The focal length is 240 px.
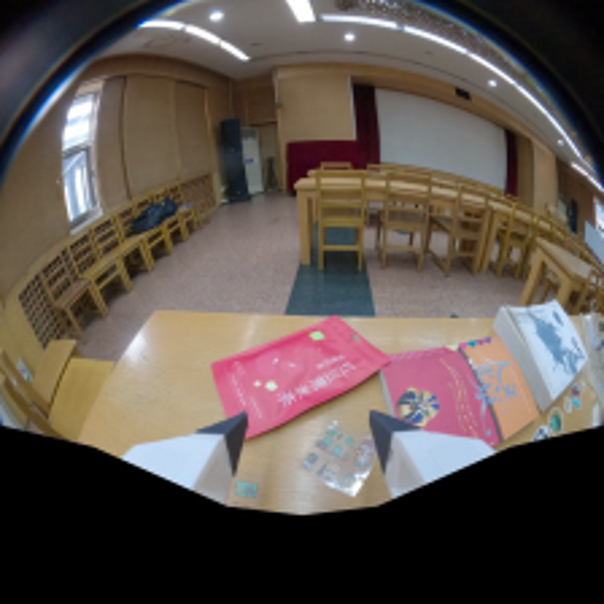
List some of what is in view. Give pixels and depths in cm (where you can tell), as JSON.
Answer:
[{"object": "pink package", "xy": [303, 373], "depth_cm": 28.1}, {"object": "orange packet", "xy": [502, 384]}, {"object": "small clear packet", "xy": [338, 457]}, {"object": "table", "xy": [149, 384], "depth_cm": 27.9}, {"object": "white box", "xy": [546, 346]}]

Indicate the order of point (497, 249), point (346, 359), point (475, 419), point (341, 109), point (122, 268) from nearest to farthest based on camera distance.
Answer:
point (475, 419), point (346, 359), point (122, 268), point (497, 249), point (341, 109)

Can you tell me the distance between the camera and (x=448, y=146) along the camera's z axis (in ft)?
14.22

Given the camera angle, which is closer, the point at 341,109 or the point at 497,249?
the point at 497,249

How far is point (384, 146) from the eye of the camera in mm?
4909

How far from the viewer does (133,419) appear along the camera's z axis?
0.23m

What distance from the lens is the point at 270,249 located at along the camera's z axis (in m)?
2.45

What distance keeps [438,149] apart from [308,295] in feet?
20.28

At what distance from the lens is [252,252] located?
96.22 inches

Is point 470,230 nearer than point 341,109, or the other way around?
point 470,230

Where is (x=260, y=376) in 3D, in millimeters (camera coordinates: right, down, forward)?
(-52, 91, 282)

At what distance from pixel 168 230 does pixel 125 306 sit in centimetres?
134.2

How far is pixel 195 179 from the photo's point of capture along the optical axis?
12.335 feet

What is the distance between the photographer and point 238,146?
421.2 cm

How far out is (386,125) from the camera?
4496mm

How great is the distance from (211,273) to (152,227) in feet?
3.91

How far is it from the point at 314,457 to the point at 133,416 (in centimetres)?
25.0

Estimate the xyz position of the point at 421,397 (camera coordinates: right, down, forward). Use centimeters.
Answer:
(13.5, 10.6, 22.6)
